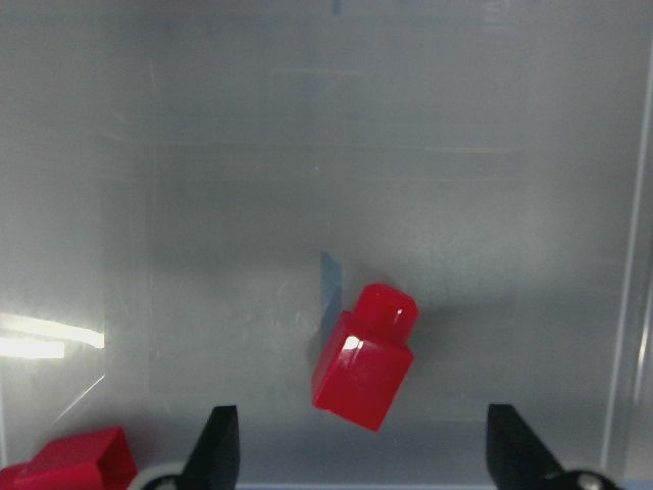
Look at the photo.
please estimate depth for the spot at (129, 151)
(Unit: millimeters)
The depth is 209 millimeters.
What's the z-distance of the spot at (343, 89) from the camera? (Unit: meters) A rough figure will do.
Maybe 0.21 meters.
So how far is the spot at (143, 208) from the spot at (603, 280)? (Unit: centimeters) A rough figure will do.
Looks like 22 centimeters.
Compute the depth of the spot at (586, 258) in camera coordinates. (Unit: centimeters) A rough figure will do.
22 centimeters, roughly.
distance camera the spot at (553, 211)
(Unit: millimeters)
I'd say 220 millimeters.
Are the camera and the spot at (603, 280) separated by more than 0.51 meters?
No
